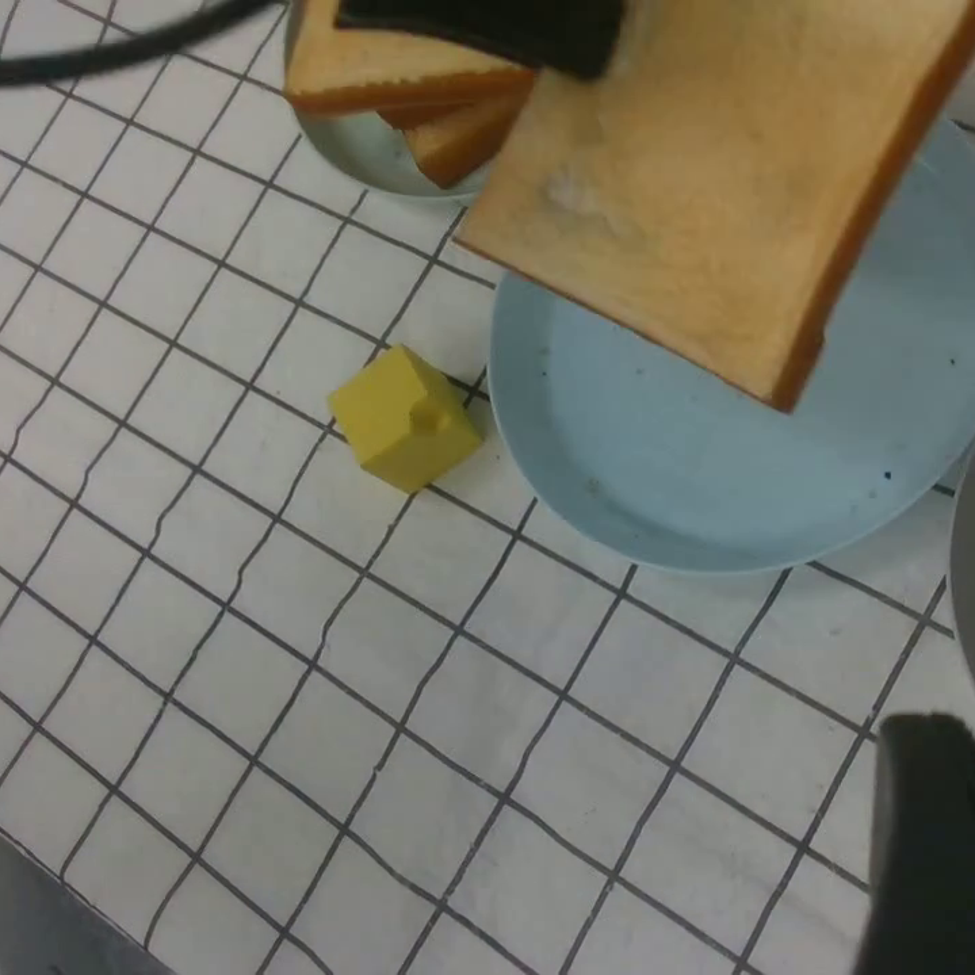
the yellow cube measured width = 4.4cm.
